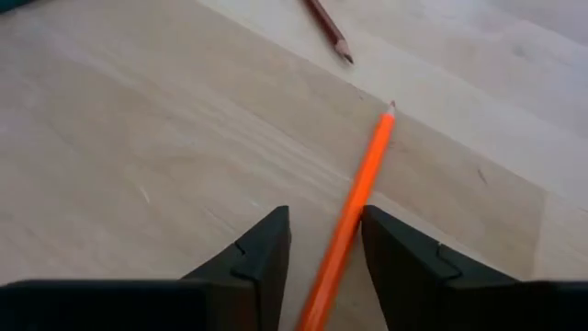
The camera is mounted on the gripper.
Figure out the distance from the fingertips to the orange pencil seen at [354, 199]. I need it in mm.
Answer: 17 mm
